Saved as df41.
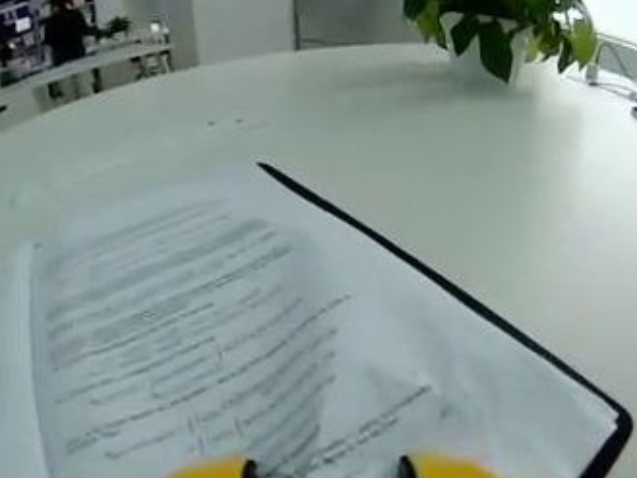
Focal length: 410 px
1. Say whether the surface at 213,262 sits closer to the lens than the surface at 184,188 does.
Yes
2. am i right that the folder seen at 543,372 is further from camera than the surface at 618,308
No
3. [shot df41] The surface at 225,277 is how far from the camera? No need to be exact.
0.20 metres
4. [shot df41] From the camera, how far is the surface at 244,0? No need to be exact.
2.39 metres
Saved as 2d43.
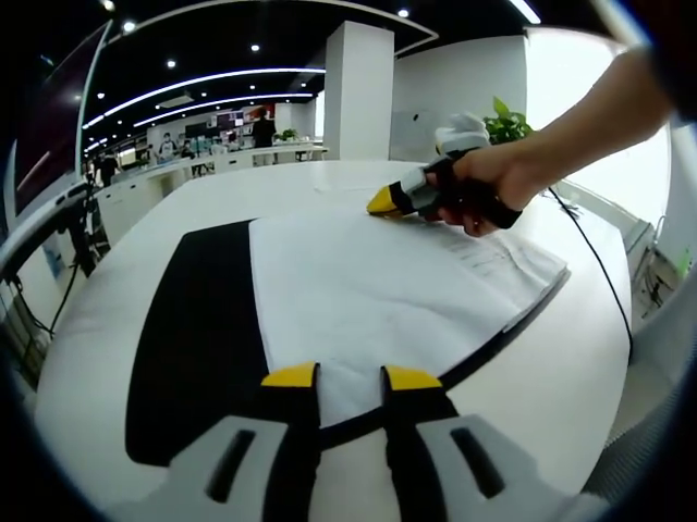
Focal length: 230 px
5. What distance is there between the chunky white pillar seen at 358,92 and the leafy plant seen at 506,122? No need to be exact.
2.32 metres
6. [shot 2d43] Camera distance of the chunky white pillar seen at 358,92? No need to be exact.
2.26 metres
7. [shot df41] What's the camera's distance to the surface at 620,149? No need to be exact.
0.40 metres
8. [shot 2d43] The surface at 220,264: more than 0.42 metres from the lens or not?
No
